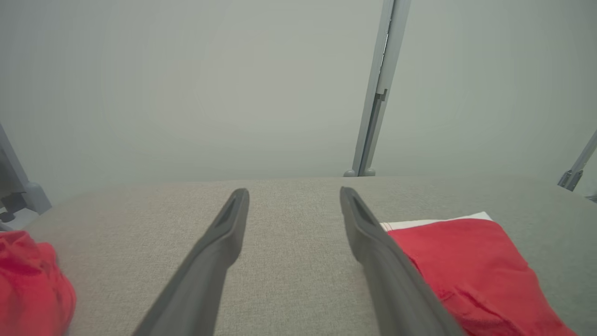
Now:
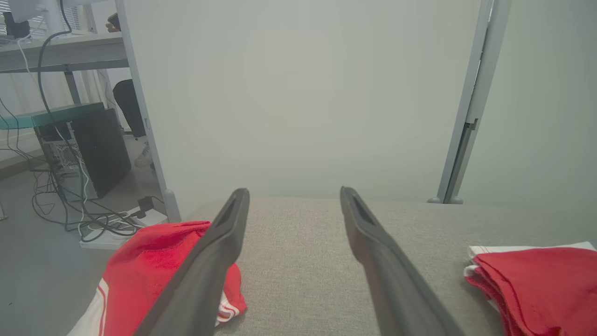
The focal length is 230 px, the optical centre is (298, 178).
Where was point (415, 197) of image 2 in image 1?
[332, 171]
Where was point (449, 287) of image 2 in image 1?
[352, 275]
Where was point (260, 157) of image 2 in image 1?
[152, 135]
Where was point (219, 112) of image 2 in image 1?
[83, 75]
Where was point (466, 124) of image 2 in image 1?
[377, 95]
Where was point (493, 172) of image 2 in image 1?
[400, 143]
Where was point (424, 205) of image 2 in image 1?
[335, 179]
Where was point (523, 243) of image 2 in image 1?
[425, 212]
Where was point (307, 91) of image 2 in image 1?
[202, 50]
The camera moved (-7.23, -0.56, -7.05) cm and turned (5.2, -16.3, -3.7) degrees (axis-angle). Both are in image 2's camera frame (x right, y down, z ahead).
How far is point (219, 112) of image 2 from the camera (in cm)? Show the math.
Same point in image 1: (83, 75)
Lens distortion: too large to triangulate
Estimated depth ≈ 72.6 cm
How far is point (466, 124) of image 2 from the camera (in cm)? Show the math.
Same point in image 1: (377, 95)
Lens distortion: small
Corrected for the turn = (377, 95) rotated by (-5.2, 16.3, 3.7) degrees = (462, 115)
Disparity in y = 115 - 124 = -9 px, too small to triangulate
Estimated depth ≈ 68.2 cm
